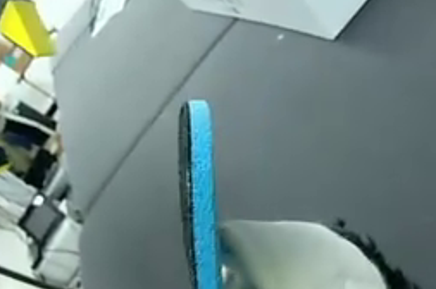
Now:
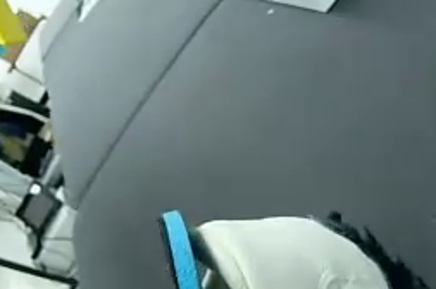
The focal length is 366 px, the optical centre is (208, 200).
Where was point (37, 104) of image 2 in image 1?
[43, 116]
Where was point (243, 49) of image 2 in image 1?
[254, 72]
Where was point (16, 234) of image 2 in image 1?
[17, 244]
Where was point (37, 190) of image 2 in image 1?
[40, 201]
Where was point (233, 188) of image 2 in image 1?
[240, 203]
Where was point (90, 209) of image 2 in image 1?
[98, 218]
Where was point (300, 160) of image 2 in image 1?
[304, 179]
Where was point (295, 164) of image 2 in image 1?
[299, 182]
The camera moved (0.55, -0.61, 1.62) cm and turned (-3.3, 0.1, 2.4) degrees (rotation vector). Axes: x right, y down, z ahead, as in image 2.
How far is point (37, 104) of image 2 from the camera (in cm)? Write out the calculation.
Same point in image 1: (43, 116)
Lens distortion: too large to triangulate
Estimated depth ≈ 400.0 cm
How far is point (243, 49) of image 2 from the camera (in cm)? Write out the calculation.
Same point in image 1: (254, 72)
Lens distortion: too large to triangulate
Estimated depth ≈ 34.4 cm
